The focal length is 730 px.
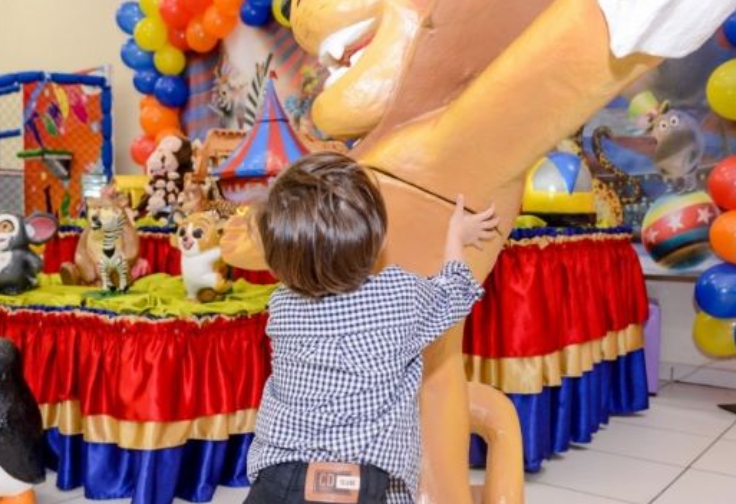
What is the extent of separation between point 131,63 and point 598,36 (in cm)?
486

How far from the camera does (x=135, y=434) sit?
6.86ft

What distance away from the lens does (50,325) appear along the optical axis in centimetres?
224

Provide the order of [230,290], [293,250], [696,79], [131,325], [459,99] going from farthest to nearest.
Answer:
[696,79], [230,290], [131,325], [459,99], [293,250]

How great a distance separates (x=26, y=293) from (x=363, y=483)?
6.20 ft

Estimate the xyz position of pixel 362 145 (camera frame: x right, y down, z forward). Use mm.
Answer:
(-13, -206, 1431)

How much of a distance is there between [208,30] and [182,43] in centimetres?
38

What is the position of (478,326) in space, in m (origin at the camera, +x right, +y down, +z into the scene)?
(0.38, 0.26, 2.50)

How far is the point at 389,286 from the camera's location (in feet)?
3.68

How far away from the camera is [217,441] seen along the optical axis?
2.23m

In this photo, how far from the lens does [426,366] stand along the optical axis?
1.41 metres

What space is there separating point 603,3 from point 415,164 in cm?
41

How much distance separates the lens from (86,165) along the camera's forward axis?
5.77 meters

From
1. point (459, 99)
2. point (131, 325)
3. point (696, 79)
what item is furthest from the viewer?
point (696, 79)

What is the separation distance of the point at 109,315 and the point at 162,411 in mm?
333

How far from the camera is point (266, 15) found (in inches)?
178

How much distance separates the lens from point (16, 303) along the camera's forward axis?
2.31 metres

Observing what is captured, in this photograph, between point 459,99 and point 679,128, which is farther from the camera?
point 679,128

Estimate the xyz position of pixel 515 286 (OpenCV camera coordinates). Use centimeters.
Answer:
(50, 12, 248)

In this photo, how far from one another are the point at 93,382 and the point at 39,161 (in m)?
4.32

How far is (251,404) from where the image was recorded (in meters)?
2.28

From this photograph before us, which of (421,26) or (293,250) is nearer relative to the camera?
(293,250)

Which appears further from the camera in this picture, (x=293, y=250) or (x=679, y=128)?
(x=679, y=128)
